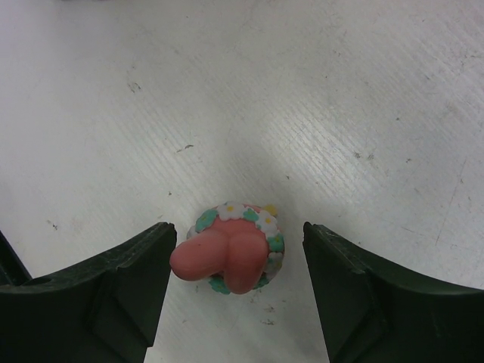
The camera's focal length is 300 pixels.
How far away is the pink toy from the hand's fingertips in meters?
0.036 m away.
